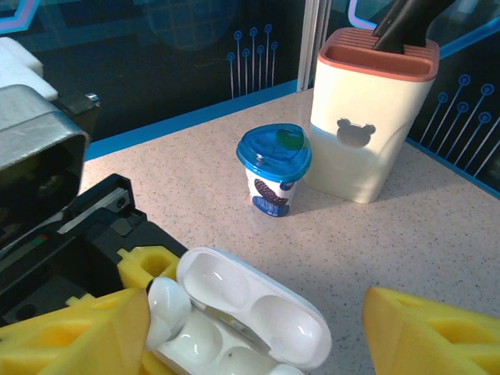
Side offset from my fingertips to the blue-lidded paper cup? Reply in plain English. Probably 26 mm right.
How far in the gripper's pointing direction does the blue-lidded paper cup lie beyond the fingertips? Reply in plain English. The blue-lidded paper cup: 272 mm.
